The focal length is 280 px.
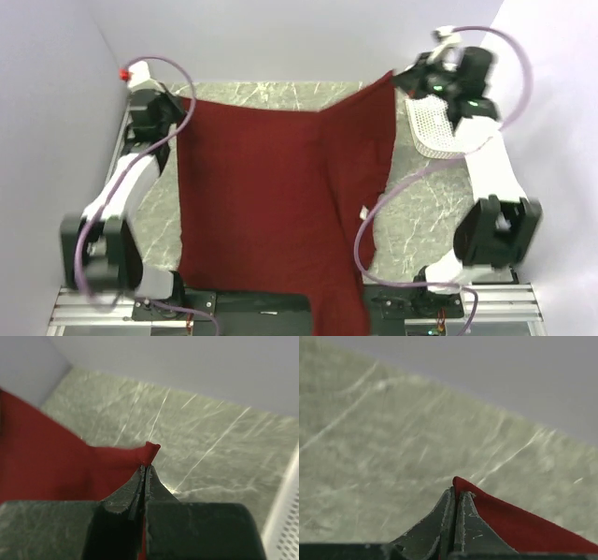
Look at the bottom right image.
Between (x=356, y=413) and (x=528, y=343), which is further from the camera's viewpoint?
(x=356, y=413)

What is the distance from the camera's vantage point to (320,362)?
442 millimetres

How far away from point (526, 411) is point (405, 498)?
0.267 metres

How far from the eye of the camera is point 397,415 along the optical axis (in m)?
0.437

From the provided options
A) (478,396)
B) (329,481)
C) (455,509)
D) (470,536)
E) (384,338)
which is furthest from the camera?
(478,396)

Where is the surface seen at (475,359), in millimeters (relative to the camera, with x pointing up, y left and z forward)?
(135, -43, 438)

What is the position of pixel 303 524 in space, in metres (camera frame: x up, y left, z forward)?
(-0.088, 0.166, 0.332)

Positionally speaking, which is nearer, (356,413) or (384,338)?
(356,413)

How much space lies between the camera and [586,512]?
456mm

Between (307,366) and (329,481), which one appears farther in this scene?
(307,366)

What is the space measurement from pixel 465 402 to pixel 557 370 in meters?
0.157

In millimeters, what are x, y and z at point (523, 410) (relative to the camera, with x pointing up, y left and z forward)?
(68, -134, 501)

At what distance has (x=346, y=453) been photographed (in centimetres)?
38.7

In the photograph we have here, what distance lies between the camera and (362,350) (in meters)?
0.472

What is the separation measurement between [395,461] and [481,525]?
318 millimetres

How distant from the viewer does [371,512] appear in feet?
1.178

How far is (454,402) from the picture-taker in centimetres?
48.2

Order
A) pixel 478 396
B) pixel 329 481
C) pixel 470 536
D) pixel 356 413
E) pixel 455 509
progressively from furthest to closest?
1. pixel 478 396
2. pixel 356 413
3. pixel 329 481
4. pixel 455 509
5. pixel 470 536

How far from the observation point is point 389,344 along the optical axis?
456 mm

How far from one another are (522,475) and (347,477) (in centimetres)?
26.2

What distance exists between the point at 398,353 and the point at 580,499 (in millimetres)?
386

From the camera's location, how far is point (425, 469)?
1.341ft

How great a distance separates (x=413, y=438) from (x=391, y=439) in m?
0.033
